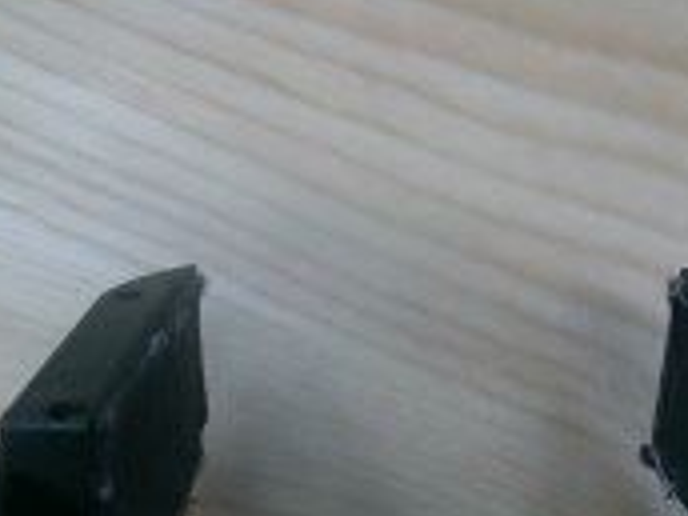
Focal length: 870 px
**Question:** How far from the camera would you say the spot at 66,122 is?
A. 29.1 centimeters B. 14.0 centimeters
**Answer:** B. 14.0 centimeters

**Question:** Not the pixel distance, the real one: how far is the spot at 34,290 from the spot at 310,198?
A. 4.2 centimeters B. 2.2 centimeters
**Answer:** A. 4.2 centimeters

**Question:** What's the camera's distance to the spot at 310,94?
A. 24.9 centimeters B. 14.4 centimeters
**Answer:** B. 14.4 centimeters

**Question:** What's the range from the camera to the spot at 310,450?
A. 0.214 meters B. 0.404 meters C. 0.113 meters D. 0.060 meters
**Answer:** C. 0.113 meters

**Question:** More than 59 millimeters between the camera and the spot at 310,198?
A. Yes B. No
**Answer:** A. Yes

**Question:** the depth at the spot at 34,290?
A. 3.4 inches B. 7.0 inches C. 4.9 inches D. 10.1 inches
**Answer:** C. 4.9 inches

